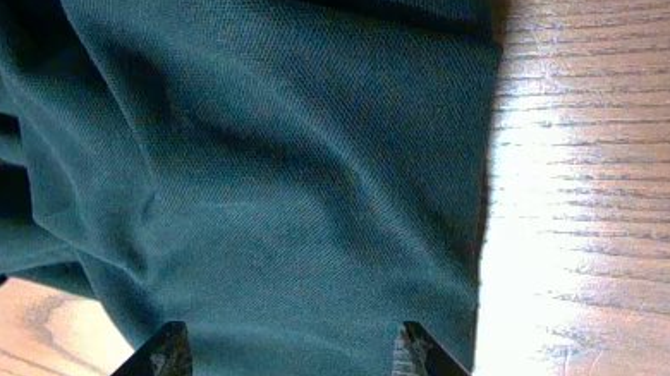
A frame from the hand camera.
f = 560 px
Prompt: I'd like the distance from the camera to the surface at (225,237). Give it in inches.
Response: 7.3 inches, roughly.

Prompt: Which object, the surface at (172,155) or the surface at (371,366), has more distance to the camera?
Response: The farther one is the surface at (371,366).

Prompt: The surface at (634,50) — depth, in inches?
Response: Roughly 6.0 inches.

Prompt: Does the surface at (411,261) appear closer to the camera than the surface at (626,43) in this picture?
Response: No

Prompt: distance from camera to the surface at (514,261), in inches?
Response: 7.6 inches or so.

